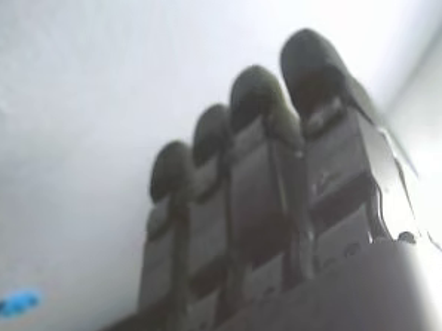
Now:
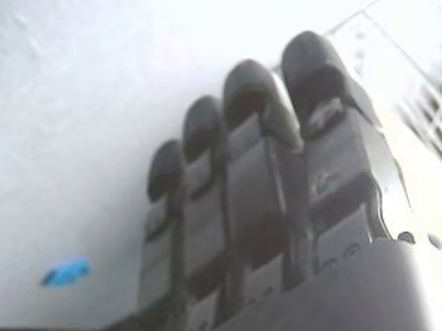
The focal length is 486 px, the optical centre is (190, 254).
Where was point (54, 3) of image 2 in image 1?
[24, 68]
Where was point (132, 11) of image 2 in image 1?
[94, 74]
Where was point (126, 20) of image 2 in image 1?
[89, 81]
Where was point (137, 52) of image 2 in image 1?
[97, 108]
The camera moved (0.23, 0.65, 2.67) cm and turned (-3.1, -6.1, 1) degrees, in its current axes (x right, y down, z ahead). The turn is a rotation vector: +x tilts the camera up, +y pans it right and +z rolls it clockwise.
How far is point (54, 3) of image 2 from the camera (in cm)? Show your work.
In image 1: (24, 68)
Lens distortion: small
With the camera's turn undone = (24, 68) rotated by (3.1, 6.1, -1) degrees = (74, 46)
Shift in y = 46 - 3 = 43 px
Pixels from centre = 46 - 254 = -208 px
Depth = (focal length * move down - pixels from centre * move ahead) / shift = (486 * 0.65 - (-208) * 2.67) / 43 = (315.9 - (-555.36)) / 43 = 871.26 / 43 = 20.3 cm
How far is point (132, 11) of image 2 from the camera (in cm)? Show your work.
In image 1: (94, 74)
Lens distortion: small
With the camera's turn undone = (94, 74) rotated by (3.1, 6.1, -1) degrees = (142, 48)
Shift in y = 48 - 11 = 37 px
Pixels from centre = 48 - 254 = -206 px
Depth = (focal length * move down - pixels from centre * move ahead) / shift = (486 * 0.65 - (-206) * 2.67) / 37 = (315.9 - (-550.02)) / 37 = 865.92 / 37 = 23.4 cm
